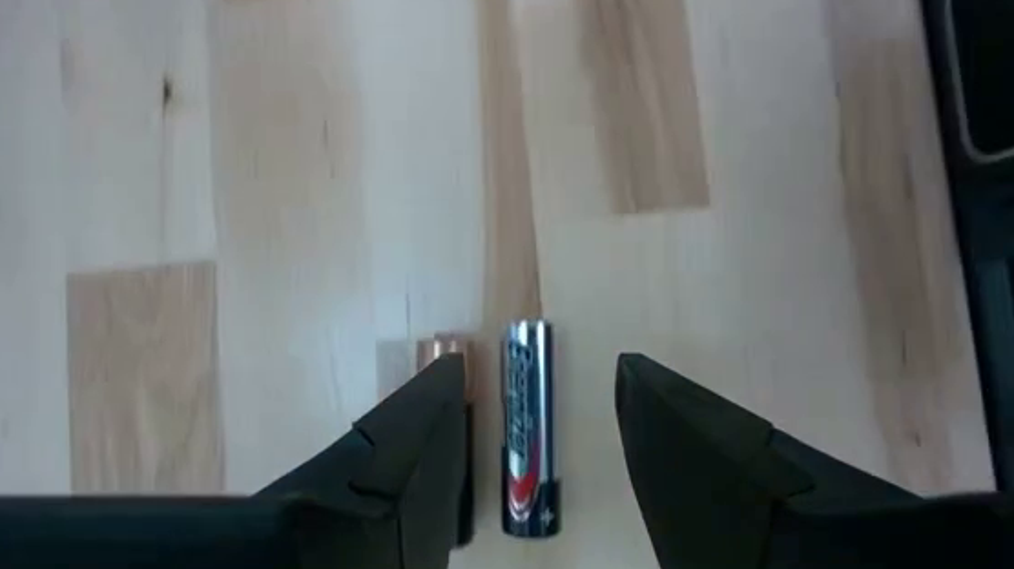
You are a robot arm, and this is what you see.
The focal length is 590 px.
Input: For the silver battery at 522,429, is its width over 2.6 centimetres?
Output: Nope
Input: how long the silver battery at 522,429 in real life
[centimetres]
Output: 4.8
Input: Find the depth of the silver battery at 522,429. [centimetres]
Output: 13.2
